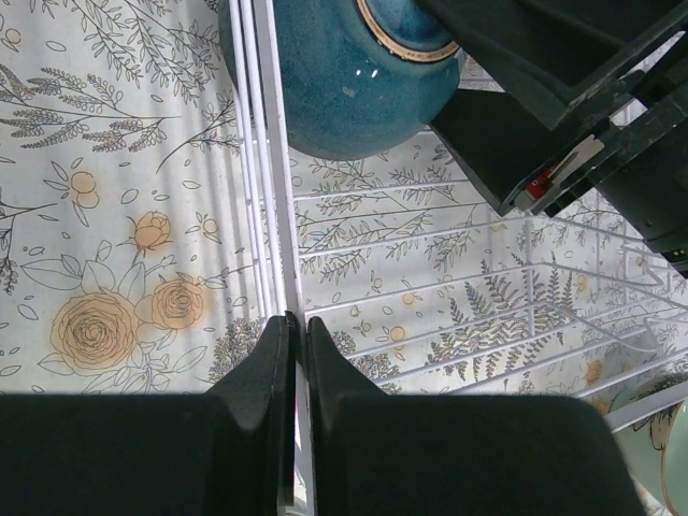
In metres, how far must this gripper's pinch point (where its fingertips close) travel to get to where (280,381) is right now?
0.059

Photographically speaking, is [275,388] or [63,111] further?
[63,111]

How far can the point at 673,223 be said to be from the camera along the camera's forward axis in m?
0.187

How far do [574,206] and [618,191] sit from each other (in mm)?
192

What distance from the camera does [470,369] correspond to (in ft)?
1.107

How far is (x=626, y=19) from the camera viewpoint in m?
0.155

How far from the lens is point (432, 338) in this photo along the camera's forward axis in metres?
0.318

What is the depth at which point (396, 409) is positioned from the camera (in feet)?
0.111

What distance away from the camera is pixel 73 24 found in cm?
20.1

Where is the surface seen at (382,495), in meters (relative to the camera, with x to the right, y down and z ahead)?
(0.002, 0.015, 0.030)

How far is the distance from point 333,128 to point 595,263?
29.6cm

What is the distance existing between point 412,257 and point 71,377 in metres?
0.207

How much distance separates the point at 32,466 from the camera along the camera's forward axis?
2.9 cm

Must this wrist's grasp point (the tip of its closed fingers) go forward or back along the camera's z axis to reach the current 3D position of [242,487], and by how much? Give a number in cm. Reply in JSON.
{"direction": "back", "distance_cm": 10.3}

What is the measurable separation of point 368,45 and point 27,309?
7.39 inches

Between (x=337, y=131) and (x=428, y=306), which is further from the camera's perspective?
(x=428, y=306)

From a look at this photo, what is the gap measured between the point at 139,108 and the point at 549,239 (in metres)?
0.303

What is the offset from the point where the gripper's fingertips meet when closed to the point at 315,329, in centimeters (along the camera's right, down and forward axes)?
(0.6, -0.1, -2.3)

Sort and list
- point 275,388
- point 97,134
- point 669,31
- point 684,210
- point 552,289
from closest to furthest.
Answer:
point 275,388 → point 669,31 → point 684,210 → point 97,134 → point 552,289

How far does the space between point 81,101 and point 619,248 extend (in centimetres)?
41.5

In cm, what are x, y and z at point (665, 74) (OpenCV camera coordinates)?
(11.7, -6.7, 17.8)

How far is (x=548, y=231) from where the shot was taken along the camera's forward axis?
1.197 feet

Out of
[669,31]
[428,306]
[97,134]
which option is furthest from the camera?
[428,306]

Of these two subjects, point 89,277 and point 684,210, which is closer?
point 684,210

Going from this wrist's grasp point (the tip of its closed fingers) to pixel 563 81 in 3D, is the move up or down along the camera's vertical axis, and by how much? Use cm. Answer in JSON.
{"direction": "up", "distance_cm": 7.9}

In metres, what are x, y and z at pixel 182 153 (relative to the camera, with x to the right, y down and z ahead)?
(-0.082, -0.053, 0.229)

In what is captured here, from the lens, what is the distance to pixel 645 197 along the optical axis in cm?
19.0
